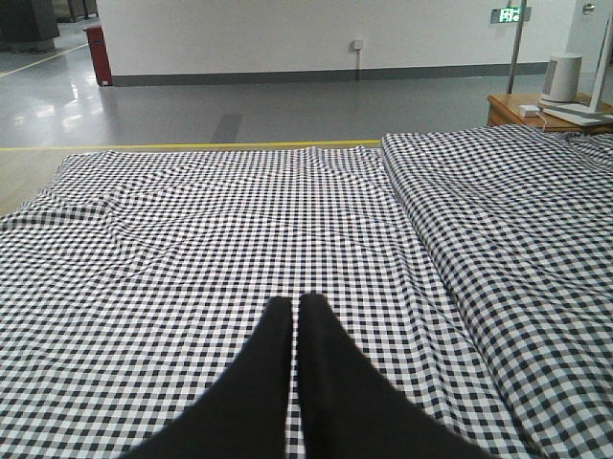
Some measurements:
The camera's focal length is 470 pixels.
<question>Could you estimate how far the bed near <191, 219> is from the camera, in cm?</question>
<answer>Roughly 111.3 cm.</answer>
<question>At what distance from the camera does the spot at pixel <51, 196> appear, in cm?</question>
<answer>Somewhere near 126.4 cm.</answer>
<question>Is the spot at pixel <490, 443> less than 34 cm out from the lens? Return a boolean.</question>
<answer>False</answer>
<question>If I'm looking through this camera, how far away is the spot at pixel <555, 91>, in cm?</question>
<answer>Around 186.3 cm.</answer>
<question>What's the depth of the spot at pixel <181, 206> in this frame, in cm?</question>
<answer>The spot at pixel <181, 206> sits about 117.8 cm away.</answer>
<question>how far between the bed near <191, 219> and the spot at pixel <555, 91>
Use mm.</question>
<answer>Roughly 1541 mm.</answer>
